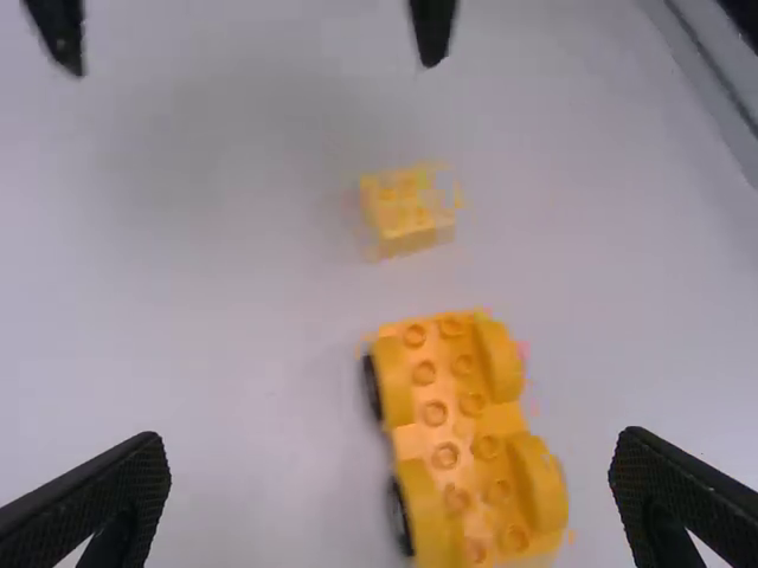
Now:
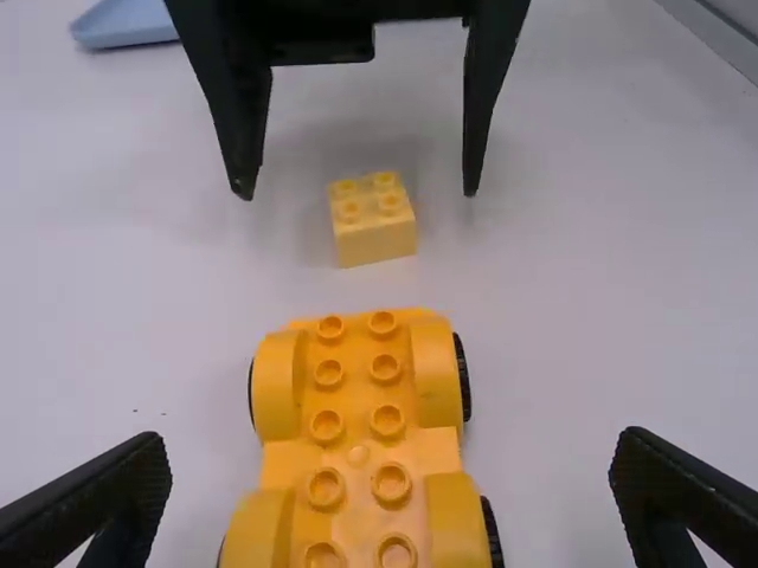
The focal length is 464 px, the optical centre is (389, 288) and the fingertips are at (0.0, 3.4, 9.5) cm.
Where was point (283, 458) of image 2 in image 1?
[410, 436]
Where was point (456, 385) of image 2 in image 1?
[517, 372]
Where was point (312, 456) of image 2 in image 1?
[429, 433]
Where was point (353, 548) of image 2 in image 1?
[472, 490]
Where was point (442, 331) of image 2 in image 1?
[501, 333]
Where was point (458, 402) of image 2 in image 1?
[519, 384]
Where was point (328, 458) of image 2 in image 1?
[440, 433]
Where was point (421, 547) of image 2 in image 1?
[513, 484]
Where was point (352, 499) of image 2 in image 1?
[463, 459]
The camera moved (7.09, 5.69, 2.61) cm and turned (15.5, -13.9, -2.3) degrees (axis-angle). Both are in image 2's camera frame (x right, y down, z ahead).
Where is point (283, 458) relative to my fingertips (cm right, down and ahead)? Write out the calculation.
Match in image 1: (410, 436)
Lens distortion: small
With the camera's turn undone = (410, 436) rotated by (-15.5, 13.9, 2.3) degrees = (529, 606)
Shift in x = 529 - 283 = 246 px
Pixels from centre = 529 - 389 = 140 px
Depth = (focal length * move right - pixels from centre * move ahead) / shift = (464 * 7.09 - 140 * 2.61) / 246 = (3289.76 - 365.4) / 246 = 2924.36 / 246 = 11.9 cm
Right of the camera = (x - centre x) * depth / focal length = (283 - 389) * 11.9 / 464 = -2.7 cm
Down from the camera = (y - centre y) * depth / focal length = (458 - 288) * 11.9 / 464 = 4.4 cm
From the fingertips = (right, down, depth) - fingertips = (-2.7, 4.4, 11.9) - (0.0, 3.4, 9.5) = (-2.7, 1.0, 2.4) cm
Between the fingers? no
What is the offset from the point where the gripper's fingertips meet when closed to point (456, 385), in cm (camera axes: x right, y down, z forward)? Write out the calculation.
Match in image 1: (517, 372)
Lens distortion: small
With the camera's turn undone = (517, 372) rotated by (-15.5, 13.9, 2.3) degrees = (664, 540)
Shift in x = 664 - 456 = 208 px
Pixels from centre = 664 - 389 = 275 px
Depth = (focal length * move right - pixels from centre * move ahead) / shift = (464 * 7.09 - 275 * 2.61) / 208 = (3289.76 - 717.75) / 208 = 2572.01 / 208 = 12.4 cm
Right of the camera = (x - centre x) * depth / focal length = (456 - 389) * 12.4 / 464 = 1.8 cm
Down from the camera = (y - centre y) * depth / focal length = (385 - 288) * 12.4 / 464 = 2.6 cm
From the fingertips = (right, down, depth) - fingertips = (1.8, 2.6, 12.4) - (0.0, 3.4, 9.5) = (1.8, -0.8, 2.9) cm
Between the fingers? no
